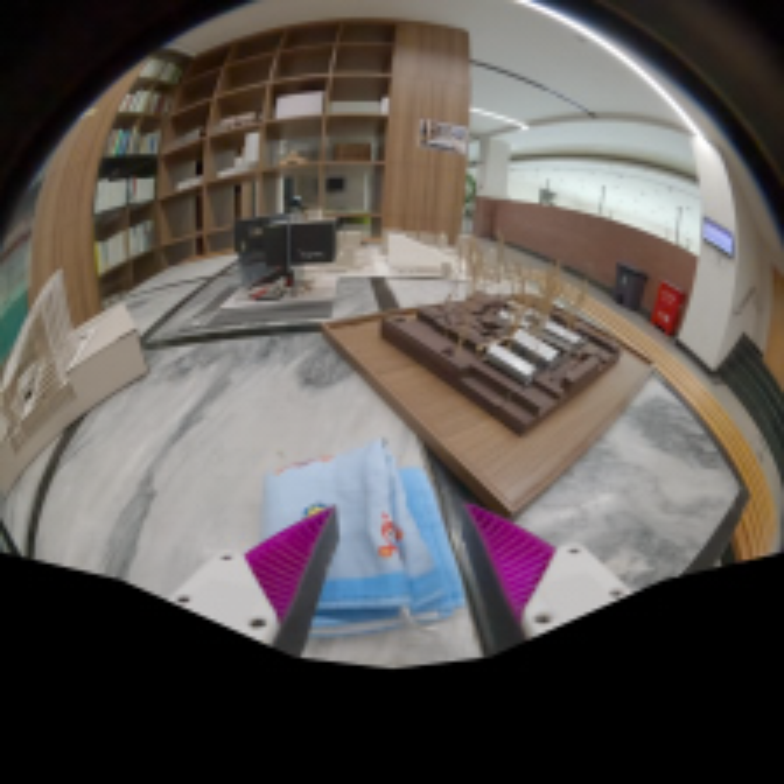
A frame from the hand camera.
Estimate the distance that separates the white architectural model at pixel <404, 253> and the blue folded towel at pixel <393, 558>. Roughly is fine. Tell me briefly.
About 104 cm.
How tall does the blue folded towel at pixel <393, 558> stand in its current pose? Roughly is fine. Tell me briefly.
Its top is 6 cm up.
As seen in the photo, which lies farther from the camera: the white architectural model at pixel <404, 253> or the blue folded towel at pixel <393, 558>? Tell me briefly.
The white architectural model sits farther back.
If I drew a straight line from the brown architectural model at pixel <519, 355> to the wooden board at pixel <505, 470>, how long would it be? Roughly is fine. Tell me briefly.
Roughly 20 cm.
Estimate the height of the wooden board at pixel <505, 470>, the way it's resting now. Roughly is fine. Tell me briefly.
It's 2 cm tall.
